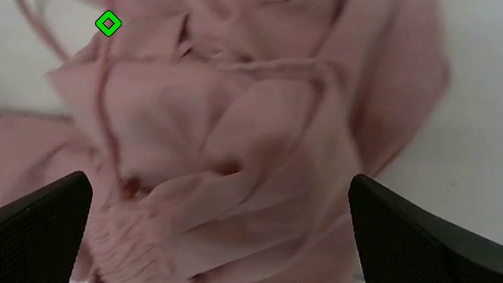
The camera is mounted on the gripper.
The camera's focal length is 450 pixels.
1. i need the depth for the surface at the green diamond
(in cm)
26.4 cm
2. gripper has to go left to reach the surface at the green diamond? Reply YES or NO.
YES
